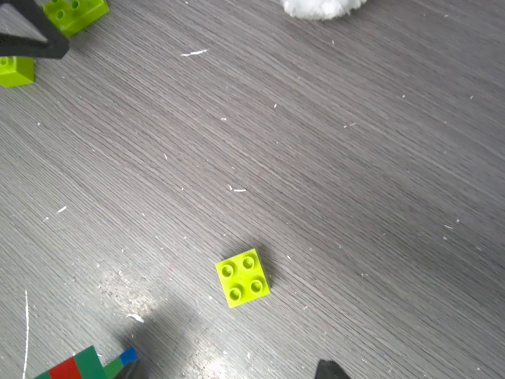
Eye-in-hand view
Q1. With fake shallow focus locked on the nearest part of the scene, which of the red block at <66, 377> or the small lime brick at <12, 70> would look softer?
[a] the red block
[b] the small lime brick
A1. [b]

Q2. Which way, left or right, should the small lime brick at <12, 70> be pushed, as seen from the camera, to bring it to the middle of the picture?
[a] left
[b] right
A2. [b]

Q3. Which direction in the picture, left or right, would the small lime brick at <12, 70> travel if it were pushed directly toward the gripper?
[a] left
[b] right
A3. [b]

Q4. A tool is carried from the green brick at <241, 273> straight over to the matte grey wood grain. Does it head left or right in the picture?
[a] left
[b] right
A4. [b]

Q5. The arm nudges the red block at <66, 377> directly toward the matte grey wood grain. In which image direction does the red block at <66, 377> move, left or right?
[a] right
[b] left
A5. [a]

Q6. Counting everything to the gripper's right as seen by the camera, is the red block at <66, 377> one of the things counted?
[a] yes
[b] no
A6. [b]

